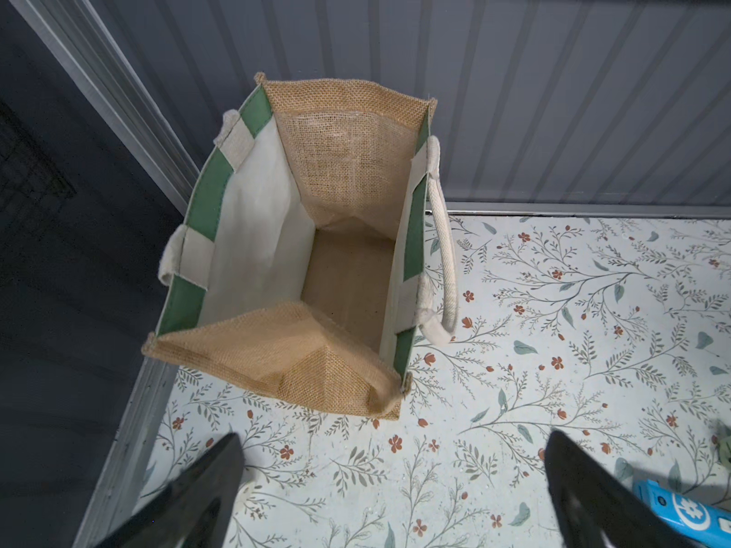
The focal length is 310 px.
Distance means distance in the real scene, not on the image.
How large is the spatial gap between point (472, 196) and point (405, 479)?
42.8 cm

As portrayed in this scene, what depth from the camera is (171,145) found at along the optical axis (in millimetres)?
491

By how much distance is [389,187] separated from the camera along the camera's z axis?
0.384 m

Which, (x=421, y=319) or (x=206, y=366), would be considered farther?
(x=206, y=366)

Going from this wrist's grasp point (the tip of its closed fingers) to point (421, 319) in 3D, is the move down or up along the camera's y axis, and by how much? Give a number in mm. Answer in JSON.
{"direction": "up", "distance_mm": 22}

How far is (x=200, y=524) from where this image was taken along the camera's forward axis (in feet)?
0.257

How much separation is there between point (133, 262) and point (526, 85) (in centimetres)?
57.4

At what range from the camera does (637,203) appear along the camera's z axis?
1.688 ft

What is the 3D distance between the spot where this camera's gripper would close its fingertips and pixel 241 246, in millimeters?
268

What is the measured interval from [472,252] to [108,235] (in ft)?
1.648

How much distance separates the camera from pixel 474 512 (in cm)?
32.6

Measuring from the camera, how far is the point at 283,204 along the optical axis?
38.5 centimetres

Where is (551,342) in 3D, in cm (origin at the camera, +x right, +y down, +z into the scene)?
(25.8, 8.9, 40.2)

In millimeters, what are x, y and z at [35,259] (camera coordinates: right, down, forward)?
(-333, -14, 343)

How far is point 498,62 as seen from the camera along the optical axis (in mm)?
355

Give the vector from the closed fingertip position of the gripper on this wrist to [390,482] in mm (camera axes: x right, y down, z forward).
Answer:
(22, 171, 252)

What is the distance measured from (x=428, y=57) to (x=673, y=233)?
48.1 centimetres

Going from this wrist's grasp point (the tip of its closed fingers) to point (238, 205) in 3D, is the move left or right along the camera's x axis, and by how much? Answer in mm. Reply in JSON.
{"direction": "left", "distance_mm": 127}

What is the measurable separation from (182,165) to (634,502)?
61.1 cm

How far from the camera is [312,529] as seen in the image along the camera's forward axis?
1.100 feet

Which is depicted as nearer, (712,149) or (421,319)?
(421,319)

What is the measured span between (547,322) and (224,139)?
17.27 inches

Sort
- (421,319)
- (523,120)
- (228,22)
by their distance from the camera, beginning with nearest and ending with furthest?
1. (421,319)
2. (228,22)
3. (523,120)

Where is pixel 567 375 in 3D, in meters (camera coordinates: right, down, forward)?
(0.266, 0.125, 0.380)

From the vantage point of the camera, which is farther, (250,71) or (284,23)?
(250,71)

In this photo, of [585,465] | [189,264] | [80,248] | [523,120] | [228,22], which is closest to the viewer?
[585,465]

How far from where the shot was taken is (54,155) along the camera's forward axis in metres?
0.362
